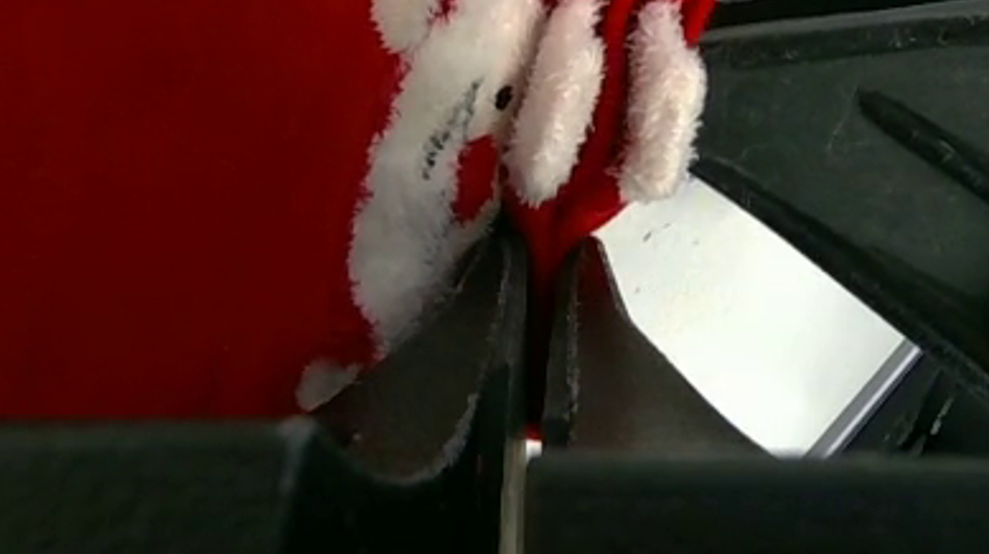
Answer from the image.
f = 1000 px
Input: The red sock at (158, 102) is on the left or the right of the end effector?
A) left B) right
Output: A
